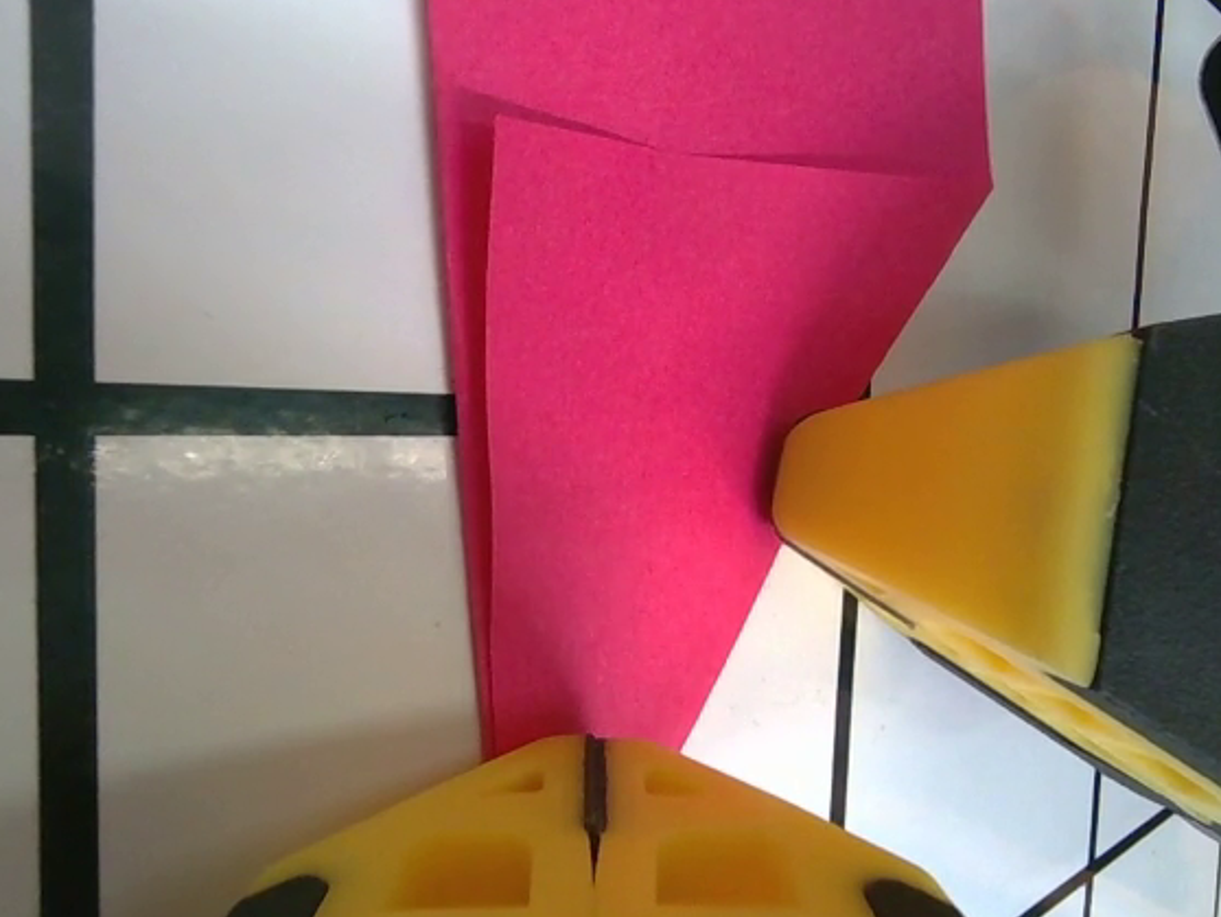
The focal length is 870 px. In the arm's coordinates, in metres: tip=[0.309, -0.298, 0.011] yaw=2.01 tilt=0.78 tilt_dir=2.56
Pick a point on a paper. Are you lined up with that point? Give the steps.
Paper: pixel (696, 331)
Spot straight below the gripper: (574, 771)
Error right in the picture ≈ 0.017 m
Error up in the picture ≈ 0.050 m
Picture right, in the arm's axes = (cos(yaw), sin(yaw)) = (cos(2.01), sin(2.01)) = (-0.425, 0.905)
Picture up, in the arm's axes = (-sin(yaw), cos(yaw)) = (-0.905, -0.425)
Move = error right × picture right + error up × picture up = 0.017 × (-0.425, 0.905) + 0.050 × (-0.905, -0.425) = (-0.052, -0.006) m
Goal = tip + move = (0.309, -0.298) + (-0.052, -0.006) = (0.257, -0.304) m
Length of the move = √((-0.052)² + (-0.006)²) = 0.052 m
Lined up (within 0.02 m)? 0.052 ≥ 0.02, so no
